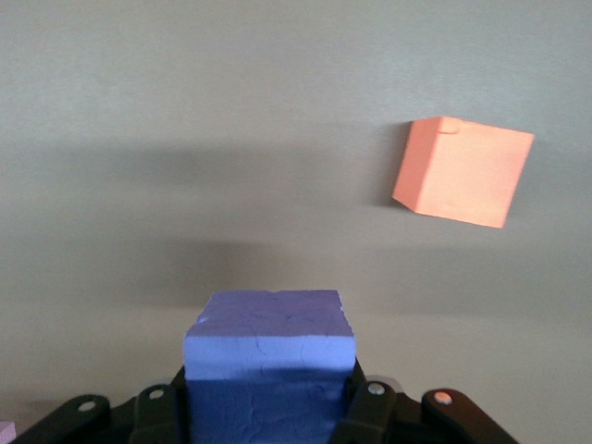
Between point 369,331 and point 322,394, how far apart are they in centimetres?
20.9

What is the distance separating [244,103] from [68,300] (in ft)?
0.781

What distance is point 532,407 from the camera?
334 millimetres

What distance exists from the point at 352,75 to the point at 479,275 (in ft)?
0.642

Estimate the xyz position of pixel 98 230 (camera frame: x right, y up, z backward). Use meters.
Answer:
(-0.171, -0.006, -0.305)

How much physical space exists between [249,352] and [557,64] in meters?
0.298

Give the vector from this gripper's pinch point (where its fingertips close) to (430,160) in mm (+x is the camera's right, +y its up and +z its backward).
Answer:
(94, 99, -61)

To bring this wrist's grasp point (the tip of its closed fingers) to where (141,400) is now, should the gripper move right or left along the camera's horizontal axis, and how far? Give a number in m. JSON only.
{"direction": "left", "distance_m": 0.037}

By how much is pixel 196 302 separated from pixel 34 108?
8.06 inches

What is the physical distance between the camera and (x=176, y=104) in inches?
10.93

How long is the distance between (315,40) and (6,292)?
1.141ft

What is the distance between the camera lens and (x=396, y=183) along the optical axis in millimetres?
286

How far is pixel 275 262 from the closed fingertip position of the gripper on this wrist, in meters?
0.145

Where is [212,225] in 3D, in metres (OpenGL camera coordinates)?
(-0.072, -0.001, -0.300)

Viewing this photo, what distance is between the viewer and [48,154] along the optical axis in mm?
291

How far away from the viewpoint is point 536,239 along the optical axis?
0.964 ft

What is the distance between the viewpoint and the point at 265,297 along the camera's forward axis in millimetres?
155

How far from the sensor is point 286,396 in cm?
12.1

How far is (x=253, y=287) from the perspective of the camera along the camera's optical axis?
1.027 ft

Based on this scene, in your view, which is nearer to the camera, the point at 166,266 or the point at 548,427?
the point at 166,266

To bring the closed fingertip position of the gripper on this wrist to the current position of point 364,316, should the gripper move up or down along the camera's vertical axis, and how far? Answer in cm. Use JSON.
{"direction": "down", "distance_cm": 2.3}

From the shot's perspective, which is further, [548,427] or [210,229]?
[548,427]

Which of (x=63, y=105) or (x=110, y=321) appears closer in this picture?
(x=63, y=105)

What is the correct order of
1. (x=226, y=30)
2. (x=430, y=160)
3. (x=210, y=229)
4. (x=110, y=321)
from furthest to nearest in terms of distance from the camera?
(x=110, y=321)
(x=210, y=229)
(x=226, y=30)
(x=430, y=160)

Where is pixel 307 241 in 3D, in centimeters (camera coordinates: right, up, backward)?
(0.8, -1.5, -30.1)

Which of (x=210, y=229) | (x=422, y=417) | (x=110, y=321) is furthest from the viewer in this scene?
(x=110, y=321)

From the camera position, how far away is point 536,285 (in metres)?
0.304
